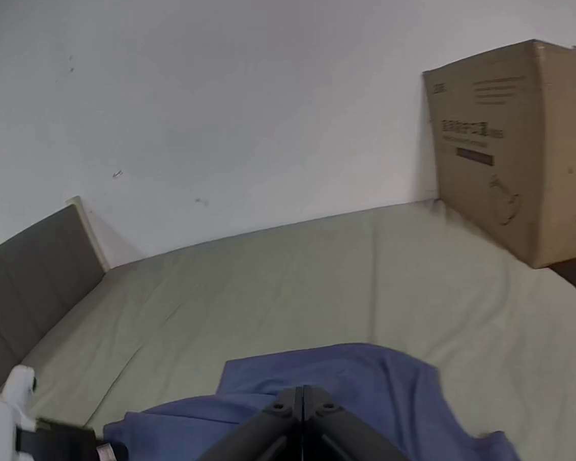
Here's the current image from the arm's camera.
Judging by depth only, is the large cardboard box seen at (535, 154) nearer to the viewer than the spot at pixel (202, 194)?
a: Yes
b: No

a

Judging by depth only, is the shirt seen at (339, 388) nearer to the viewer than the spot at pixel (232, 284)?
a: No
b: Yes

b

Judging by depth only, is the spot at pixel (350, 198) nearer to the viewer than the spot at pixel (450, 440)?
a: Yes
b: No

b

